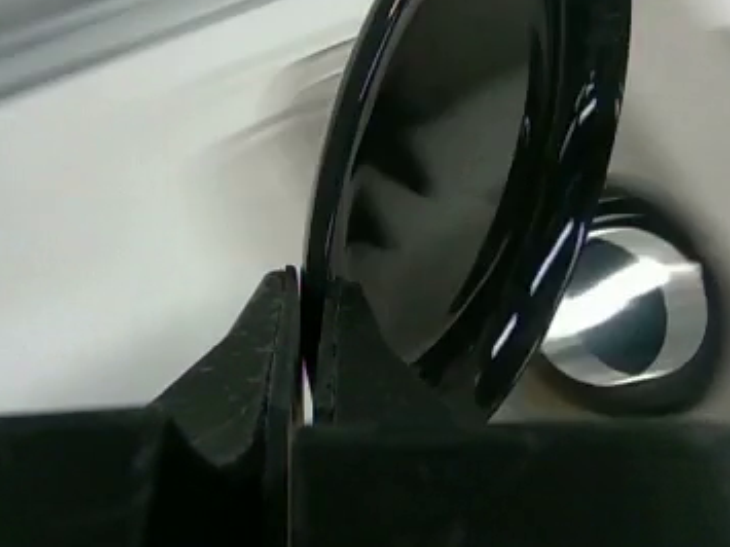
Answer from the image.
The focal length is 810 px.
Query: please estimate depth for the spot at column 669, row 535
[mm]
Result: Approx. 32 mm
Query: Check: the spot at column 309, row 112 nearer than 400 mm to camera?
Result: No
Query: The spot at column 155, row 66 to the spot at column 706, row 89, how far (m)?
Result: Approx. 0.413 m
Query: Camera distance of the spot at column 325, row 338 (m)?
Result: Approx. 0.112 m
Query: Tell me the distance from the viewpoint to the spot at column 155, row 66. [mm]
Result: Approx. 530 mm
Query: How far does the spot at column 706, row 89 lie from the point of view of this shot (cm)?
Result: Approx. 61.1 cm
